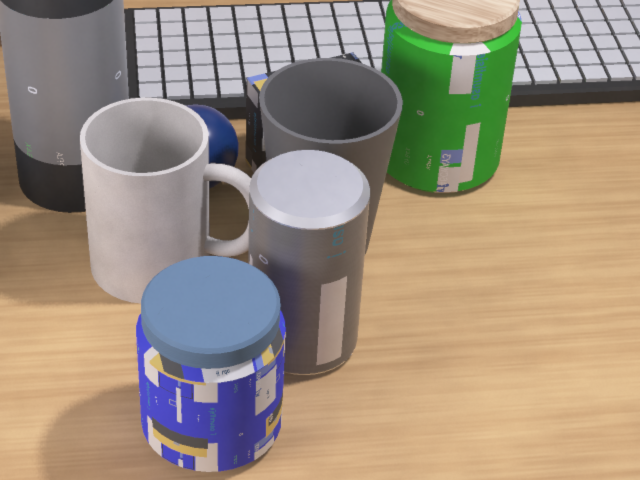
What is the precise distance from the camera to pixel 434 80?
3.010 ft

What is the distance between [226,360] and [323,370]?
12.3cm

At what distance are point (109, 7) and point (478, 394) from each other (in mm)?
316

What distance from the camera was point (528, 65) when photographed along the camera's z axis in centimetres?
107.3

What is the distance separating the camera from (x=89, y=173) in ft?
2.770

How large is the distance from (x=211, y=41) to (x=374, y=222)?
21.7 cm

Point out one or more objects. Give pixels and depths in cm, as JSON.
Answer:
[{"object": "can", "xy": [312, 252], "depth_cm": 78.5}]

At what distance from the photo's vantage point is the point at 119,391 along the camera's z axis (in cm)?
83.9

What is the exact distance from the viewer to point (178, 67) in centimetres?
105.0

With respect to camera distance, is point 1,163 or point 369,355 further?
point 1,163

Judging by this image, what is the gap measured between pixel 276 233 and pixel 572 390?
208 mm

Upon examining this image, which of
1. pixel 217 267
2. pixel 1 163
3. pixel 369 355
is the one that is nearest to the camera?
pixel 217 267

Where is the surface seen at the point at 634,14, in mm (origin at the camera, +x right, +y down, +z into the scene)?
(243, -174, 1129)

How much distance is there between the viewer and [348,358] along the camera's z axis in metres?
0.867

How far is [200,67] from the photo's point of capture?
3.449ft

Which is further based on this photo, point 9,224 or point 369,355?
point 9,224

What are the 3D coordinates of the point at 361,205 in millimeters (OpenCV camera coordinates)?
(22, -19, 787)

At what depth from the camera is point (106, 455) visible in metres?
0.804
